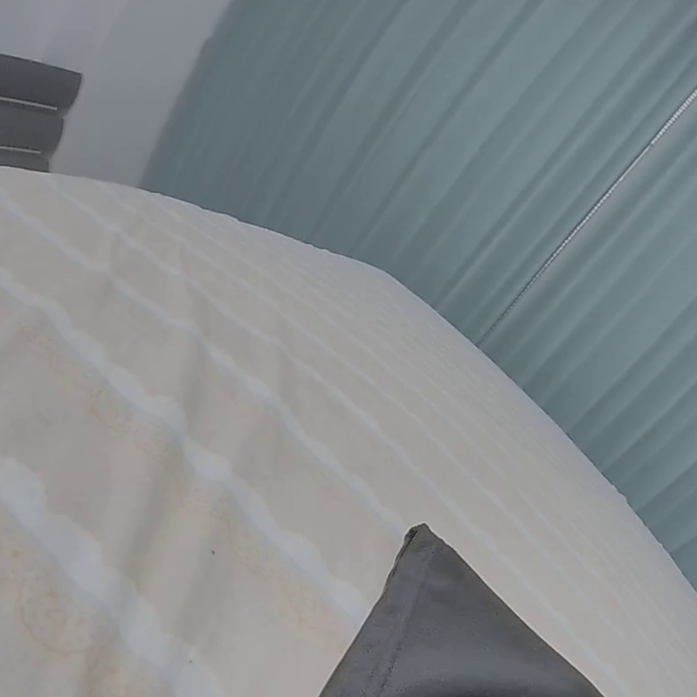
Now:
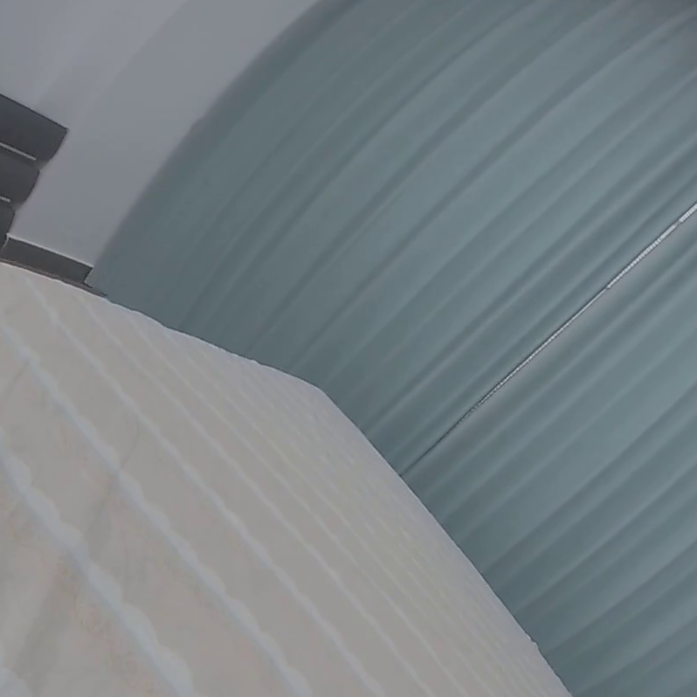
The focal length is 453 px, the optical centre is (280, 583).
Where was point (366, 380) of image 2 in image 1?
[428, 259]
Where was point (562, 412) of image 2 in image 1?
[626, 270]
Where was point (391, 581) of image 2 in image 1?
[491, 412]
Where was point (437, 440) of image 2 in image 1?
[506, 309]
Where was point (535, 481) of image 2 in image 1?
[608, 341]
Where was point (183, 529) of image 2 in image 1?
[339, 349]
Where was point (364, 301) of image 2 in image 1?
[414, 183]
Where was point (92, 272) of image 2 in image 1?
hidden
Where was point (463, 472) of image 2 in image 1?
[536, 338]
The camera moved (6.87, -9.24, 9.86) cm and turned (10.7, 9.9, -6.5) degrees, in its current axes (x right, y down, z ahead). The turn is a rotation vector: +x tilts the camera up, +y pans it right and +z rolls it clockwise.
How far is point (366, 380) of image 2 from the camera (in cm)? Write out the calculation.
In image 1: (428, 259)
Lens distortion: too large to triangulate
Estimated depth ≈ 140.5 cm
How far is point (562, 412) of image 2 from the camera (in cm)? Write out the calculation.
In image 1: (626, 270)
Lens distortion: too large to triangulate
Estimated depth ≈ 119.2 cm
